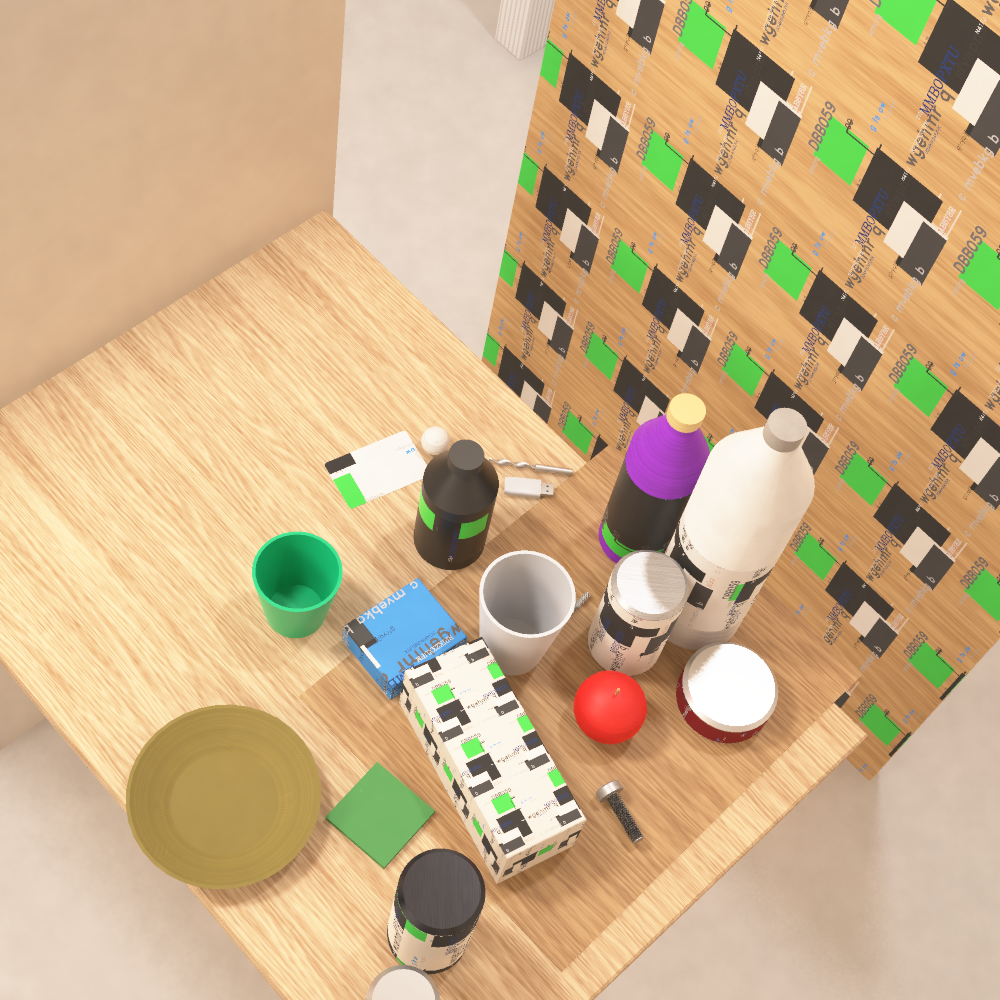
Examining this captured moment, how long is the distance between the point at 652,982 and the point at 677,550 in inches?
32.73

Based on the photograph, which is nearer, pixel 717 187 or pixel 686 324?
pixel 717 187

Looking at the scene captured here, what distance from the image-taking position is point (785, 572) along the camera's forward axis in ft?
6.76

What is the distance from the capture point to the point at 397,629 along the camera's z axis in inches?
56.54

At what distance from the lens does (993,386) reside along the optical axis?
1.59m

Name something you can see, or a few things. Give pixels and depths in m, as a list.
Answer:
- cup [523,608]: 1.469 m
- can [435,910]: 1.227 m

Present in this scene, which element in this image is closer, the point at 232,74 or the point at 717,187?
the point at 232,74

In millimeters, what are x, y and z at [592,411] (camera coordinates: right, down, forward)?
(122, -116, 2193)

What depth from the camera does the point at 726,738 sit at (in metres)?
1.44

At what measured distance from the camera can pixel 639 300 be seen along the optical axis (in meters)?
1.96

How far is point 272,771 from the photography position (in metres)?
1.39

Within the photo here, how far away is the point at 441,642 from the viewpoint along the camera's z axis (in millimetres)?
1435

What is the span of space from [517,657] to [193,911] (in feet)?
2.59

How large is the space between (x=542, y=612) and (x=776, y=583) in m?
0.71

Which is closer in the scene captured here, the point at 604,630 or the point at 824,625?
the point at 604,630

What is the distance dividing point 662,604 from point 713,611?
0.233ft

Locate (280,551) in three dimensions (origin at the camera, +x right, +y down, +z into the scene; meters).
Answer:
(-0.188, 0.044, 1.429)

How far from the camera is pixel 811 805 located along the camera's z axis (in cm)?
217.0
